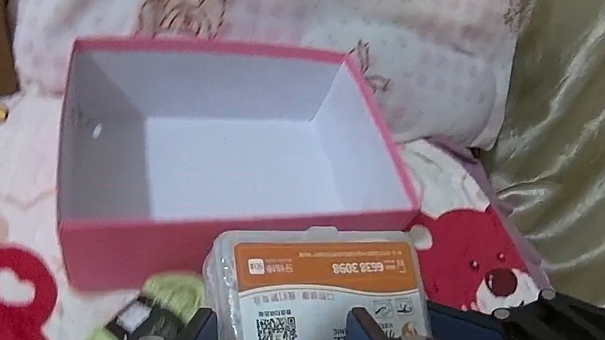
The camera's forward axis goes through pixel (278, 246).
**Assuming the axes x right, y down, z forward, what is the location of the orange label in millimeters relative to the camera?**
(15, 17, 143)

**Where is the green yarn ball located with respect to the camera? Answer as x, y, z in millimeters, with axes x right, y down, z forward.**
(-78, 56, 305)

